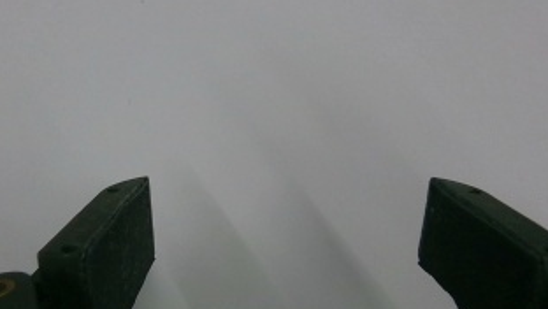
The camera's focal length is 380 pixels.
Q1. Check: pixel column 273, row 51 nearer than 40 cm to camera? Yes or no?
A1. Yes

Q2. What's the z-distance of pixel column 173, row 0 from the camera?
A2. 16.7 cm

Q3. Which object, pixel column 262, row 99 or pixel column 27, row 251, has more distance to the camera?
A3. Pixel column 262, row 99

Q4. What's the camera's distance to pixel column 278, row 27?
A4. 17.4 cm

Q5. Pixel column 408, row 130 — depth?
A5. 16.2 cm

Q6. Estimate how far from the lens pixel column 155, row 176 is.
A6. 12.7 cm

